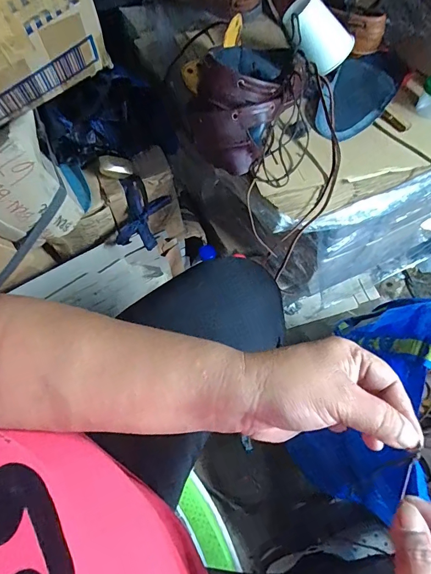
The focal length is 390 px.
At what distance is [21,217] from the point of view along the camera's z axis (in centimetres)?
50.0

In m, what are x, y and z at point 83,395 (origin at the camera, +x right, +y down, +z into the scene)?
(-0.085, 0.070, 0.253)

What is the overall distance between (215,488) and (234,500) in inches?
1.63

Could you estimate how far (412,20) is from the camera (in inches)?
23.01

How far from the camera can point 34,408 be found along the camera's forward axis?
0.832 ft

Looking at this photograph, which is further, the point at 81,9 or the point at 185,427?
the point at 81,9

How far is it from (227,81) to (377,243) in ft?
1.22

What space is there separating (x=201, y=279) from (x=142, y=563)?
0.28 metres

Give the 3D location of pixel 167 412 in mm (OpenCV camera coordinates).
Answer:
(-31, 82, 257)

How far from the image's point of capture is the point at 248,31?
0.67 m

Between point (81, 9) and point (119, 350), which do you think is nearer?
point (119, 350)

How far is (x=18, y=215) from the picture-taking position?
1.625 feet

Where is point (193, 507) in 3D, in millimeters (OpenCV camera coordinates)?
(-33, 334, 595)

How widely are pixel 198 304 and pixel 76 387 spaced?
0.22m

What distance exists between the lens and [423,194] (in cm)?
57.0

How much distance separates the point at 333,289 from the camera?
88.9cm

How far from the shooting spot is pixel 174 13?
653 mm

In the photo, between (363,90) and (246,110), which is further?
(363,90)

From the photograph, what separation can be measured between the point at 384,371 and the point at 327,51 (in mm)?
481

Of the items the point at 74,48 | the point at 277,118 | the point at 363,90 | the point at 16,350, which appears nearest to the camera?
the point at 16,350

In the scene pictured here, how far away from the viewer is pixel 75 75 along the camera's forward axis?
46.3 cm

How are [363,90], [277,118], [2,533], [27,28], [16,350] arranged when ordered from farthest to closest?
[363,90] → [277,118] → [27,28] → [16,350] → [2,533]

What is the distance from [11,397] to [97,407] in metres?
0.05
